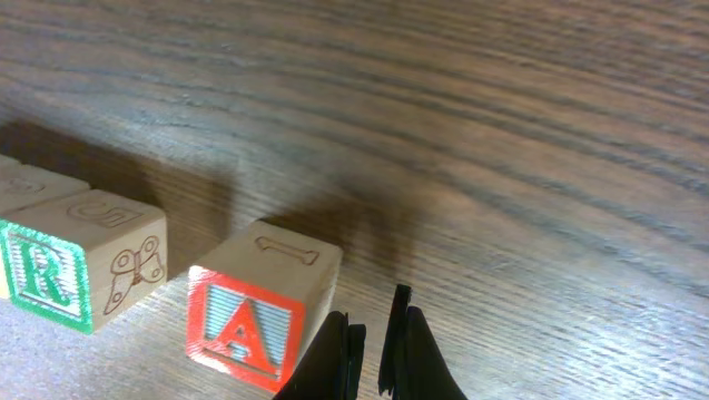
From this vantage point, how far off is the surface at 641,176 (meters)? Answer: Approximately 0.083 m
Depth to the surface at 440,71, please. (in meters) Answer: Approximately 0.087 m
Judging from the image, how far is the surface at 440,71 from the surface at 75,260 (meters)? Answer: Approximately 0.107 m
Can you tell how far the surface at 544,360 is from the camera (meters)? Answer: Approximately 0.104 m
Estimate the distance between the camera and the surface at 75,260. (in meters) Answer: Approximately 0.095 m
